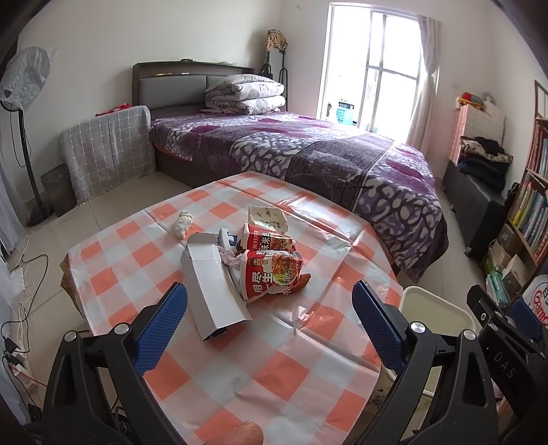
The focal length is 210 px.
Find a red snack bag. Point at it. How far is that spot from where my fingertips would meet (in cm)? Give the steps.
Where the fingertips would meet: at (269, 281), depth ~ 13.1 cm
Red snack bag: at (256, 238), depth ~ 35.9 cm
Forward = object depth - fingertip depth = 35.9 - 13.1 = 22.8 cm
Right of the fingertips ~ -2.3 cm
Down from the fingertips ~ -1.4 cm
Distance = sqrt(forward**2 + right**2 + down**2) = sqrt(22.8**2 + (-2.3)**2 + (-1.4)**2) = 23.0 cm
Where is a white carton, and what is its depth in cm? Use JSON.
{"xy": [218, 306], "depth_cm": 24.9}
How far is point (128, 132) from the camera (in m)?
1.06
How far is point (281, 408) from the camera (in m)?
0.19
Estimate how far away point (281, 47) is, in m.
2.07
